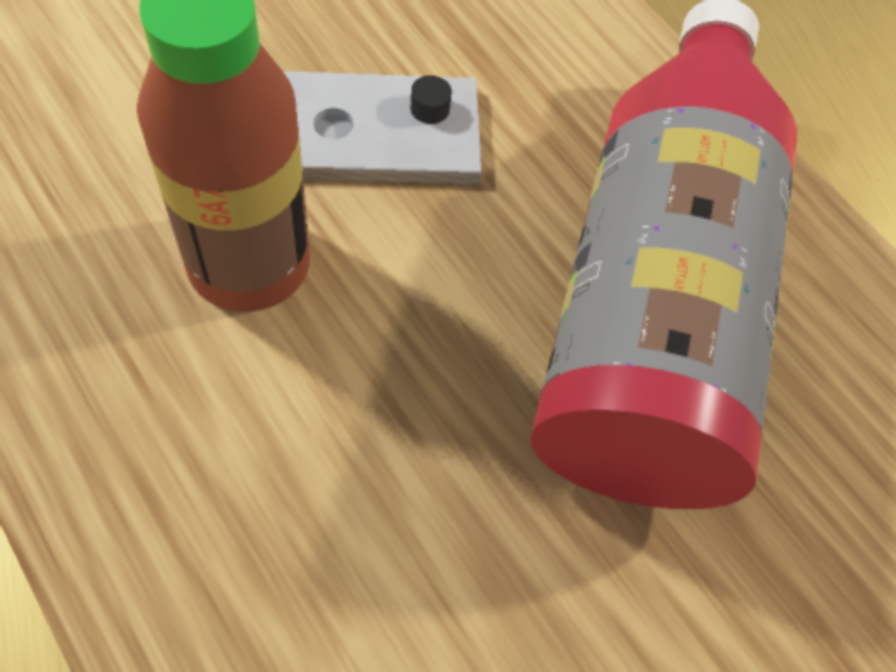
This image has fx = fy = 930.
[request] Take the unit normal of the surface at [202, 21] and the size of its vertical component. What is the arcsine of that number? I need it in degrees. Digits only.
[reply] 90
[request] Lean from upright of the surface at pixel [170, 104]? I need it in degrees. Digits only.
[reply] 23
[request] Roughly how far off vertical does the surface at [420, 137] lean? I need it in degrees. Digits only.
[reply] 90
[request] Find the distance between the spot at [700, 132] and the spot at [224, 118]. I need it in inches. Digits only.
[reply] 6
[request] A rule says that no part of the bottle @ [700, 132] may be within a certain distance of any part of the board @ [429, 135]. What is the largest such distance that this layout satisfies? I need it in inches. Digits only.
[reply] 2
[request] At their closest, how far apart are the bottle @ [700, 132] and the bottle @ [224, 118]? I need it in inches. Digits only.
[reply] 4
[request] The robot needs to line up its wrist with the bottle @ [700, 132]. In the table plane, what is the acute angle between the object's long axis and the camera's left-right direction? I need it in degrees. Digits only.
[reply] 75
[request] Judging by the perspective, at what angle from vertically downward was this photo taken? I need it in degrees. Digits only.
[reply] 28
